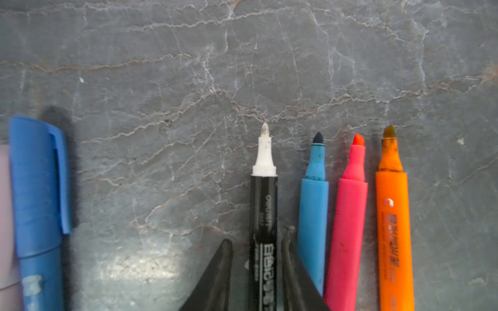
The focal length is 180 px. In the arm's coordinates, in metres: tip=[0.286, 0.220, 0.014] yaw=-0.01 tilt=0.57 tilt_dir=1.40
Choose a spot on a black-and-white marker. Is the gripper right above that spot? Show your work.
Black-and-white marker: at (264, 210)
Going straight down, the gripper lands at: (254, 251)
Gap right in the picture ≈ 0.004 m
Gap up in the picture ≈ 0.023 m
Picture right, in the arm's axes = (cos(yaw), sin(yaw)) = (cos(-0.01), sin(-0.01)) = (1.000, -0.010)
Picture up, in the arm's axes = (-sin(yaw), cos(yaw)) = (0.010, 1.000)
Move = gap right · picture right + gap up · picture up = 0.004 · (1.000, -0.010) + 0.023 · (0.010, 1.000) = (0.004, 0.023) m
Target = tip + move = (0.286, 0.220) + (0.004, 0.023) = (0.290, 0.243) m
Distance to move = √(0.004² + 0.023²) = 0.023 m
Lined up (within 0.02 m)? 0.023 ≥ 0.02, so no
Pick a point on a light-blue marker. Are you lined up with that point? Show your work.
Light-blue marker: at (314, 210)
Going straight down, the gripper lands at: (254, 251)
Gap right in the picture ≈ 0.030 m
Gap up in the picture ≈ 0.022 m
Picture right, in the arm's axes = (cos(yaw), sin(yaw)) = (cos(-0.01), sin(-0.01)) = (1.000, -0.010)
Picture up, in the arm's axes = (-sin(yaw), cos(yaw)) = (0.010, 1.000)
Move = gap right · picture right + gap up · picture up = 0.030 · (1.000, -0.010) + 0.022 · (0.010, 1.000) = (0.030, 0.022) m
Target = tip + move = (0.286, 0.220) + (0.030, 0.022) = (0.316, 0.242) m
Distance to move = √(0.030² + 0.022²) = 0.037 m
Lined up (within 0.02 m)? 0.037 ≥ 0.02, so no
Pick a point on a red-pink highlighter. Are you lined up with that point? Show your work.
Red-pink highlighter: at (351, 215)
Going straight down, the gripper lands at: (254, 251)
Gap right in the picture ≈ 0.051 m
Gap up in the picture ≈ 0.020 m
Picture right, in the arm's axes = (cos(yaw), sin(yaw)) = (cos(-0.01), sin(-0.01)) = (1.000, -0.010)
Picture up, in the arm's axes = (-sin(yaw), cos(yaw)) = (0.010, 1.000)
Move = gap right · picture right + gap up · picture up = 0.051 · (1.000, -0.010) + 0.020 · (0.010, 1.000) = (0.051, 0.019) m
Target = tip + move = (0.286, 0.220) + (0.051, 0.019) = (0.337, 0.239) m
Distance to move = √(0.051² + 0.019²) = 0.054 m
Lined up (within 0.02 m)? 0.054 ≥ 0.02, so no
